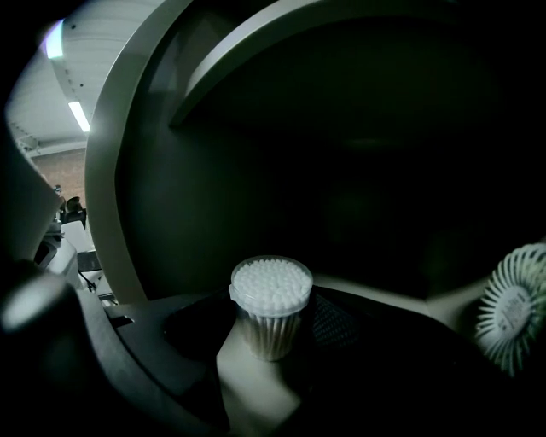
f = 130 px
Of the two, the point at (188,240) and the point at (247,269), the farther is the point at (188,240).
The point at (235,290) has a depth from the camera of 7.8 cm.
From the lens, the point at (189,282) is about 12.3 cm away.
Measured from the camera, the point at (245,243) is 18.3 cm away.
